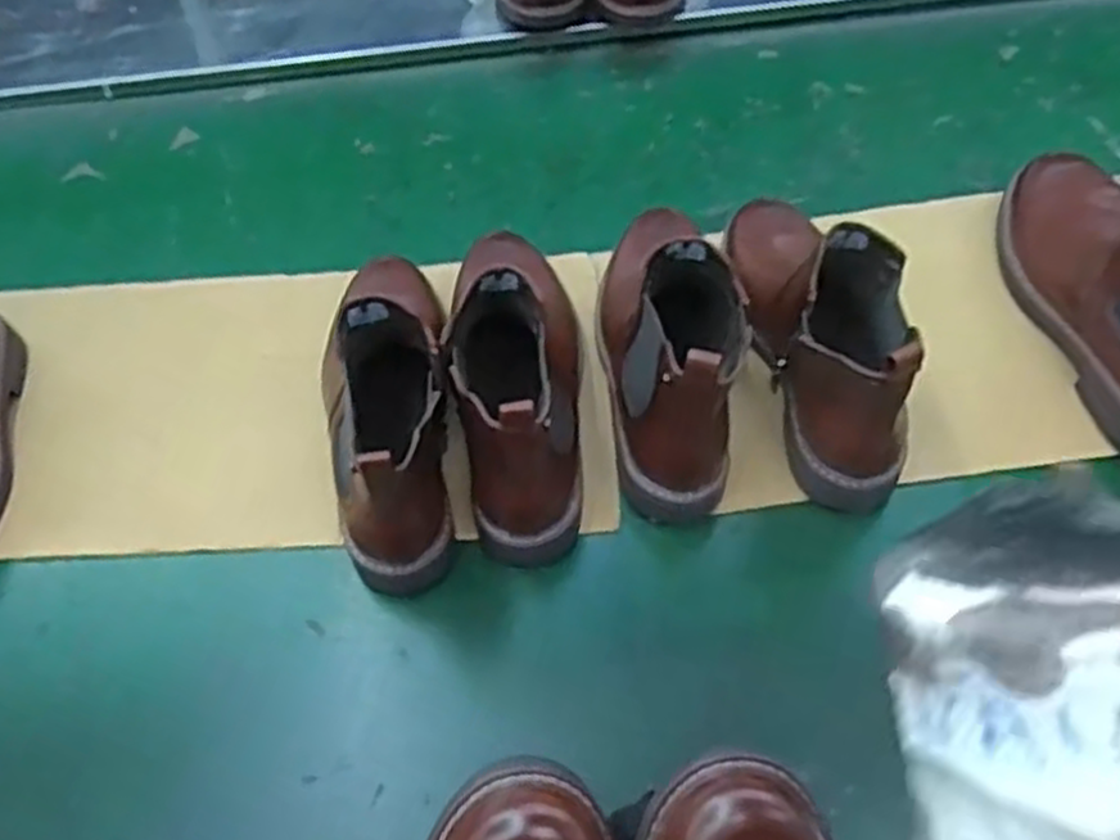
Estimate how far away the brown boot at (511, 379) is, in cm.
66.9
